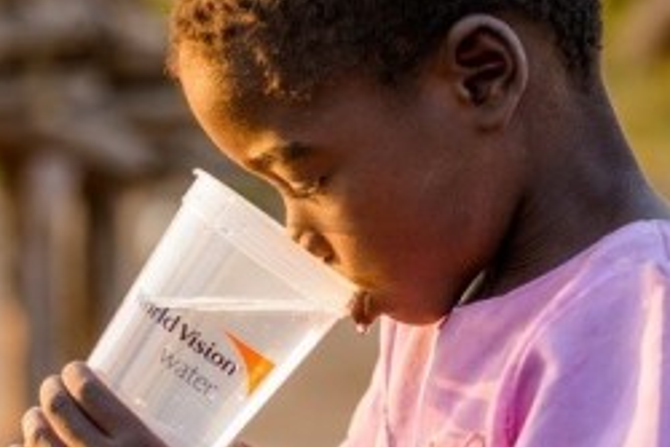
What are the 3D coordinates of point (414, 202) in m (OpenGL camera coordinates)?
(0.05, 0.01, -1.58)

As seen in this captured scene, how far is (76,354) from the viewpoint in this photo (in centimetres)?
982

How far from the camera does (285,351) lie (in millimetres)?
1671

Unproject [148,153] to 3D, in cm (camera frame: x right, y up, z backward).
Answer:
(-68, 25, -906)

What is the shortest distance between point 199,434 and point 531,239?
258mm

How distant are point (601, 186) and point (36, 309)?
6835mm

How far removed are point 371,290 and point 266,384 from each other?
10cm

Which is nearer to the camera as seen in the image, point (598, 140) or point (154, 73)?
point (598, 140)

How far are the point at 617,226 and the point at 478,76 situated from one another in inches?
5.5

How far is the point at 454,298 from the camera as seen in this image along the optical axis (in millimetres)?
1648

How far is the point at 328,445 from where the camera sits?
1408cm

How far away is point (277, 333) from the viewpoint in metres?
1.67

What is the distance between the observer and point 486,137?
5.20 feet

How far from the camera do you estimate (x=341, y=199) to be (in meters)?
1.59

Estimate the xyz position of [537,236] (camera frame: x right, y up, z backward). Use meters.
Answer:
(0.13, -0.01, -1.62)

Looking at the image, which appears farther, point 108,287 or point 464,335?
point 108,287

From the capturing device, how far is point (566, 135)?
1.62 meters

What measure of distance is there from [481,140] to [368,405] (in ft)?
1.02

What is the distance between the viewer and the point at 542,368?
1543 mm

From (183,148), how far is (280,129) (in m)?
7.92

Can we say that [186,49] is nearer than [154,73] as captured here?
Yes
